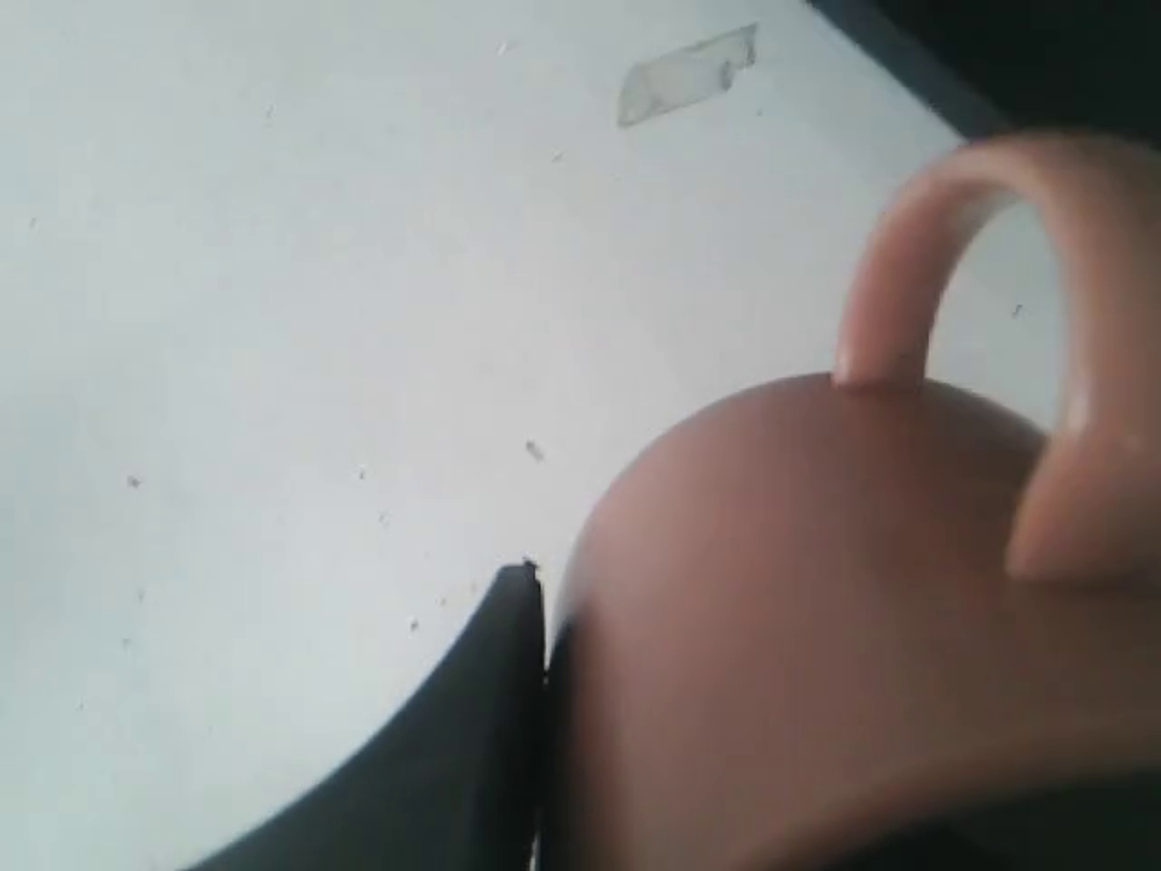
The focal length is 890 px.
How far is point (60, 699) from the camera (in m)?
0.281
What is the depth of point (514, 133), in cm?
30.9
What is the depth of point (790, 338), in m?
0.274
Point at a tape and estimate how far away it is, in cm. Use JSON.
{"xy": [688, 75], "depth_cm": 30.3}
